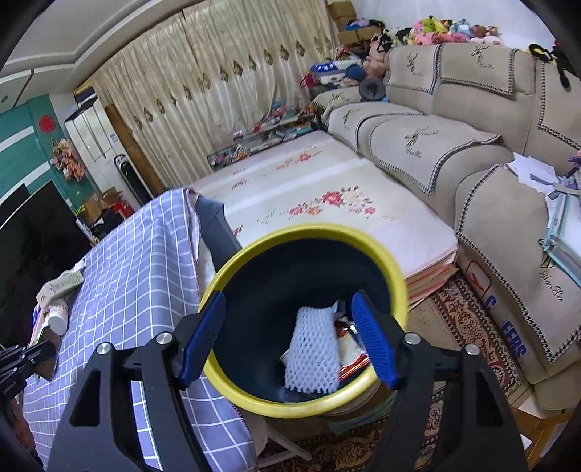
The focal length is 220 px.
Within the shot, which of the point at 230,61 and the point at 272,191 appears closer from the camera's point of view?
the point at 272,191

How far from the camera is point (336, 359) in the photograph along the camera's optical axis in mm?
313

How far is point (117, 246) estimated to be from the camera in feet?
1.219

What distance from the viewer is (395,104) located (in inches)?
57.84

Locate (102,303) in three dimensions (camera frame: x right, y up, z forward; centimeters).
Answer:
(-29.8, -10.5, 25.4)

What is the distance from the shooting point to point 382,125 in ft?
3.549

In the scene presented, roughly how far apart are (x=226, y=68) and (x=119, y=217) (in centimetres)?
206.4

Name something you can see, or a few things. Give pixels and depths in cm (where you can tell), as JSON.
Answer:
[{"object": "bin", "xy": [309, 403], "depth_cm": 14.2}, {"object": "red wrapper", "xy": [352, 359], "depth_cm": 32.4}, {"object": "patterned rug", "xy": [472, 327]}, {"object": "beige sofa", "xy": [472, 153]}, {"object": "white foam net", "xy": [312, 352]}]

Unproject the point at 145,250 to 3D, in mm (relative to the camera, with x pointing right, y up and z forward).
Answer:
(-238, -21, 318)

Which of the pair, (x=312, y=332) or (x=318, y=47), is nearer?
(x=312, y=332)

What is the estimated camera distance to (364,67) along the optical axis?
1.607 meters

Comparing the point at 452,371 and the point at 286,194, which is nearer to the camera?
the point at 452,371

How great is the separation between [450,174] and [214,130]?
2.615 m

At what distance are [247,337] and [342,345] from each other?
16.5 centimetres

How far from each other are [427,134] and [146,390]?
1.146 meters

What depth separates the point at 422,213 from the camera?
34.82 inches

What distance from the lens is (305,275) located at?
1.101 feet

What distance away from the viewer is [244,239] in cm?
120.7
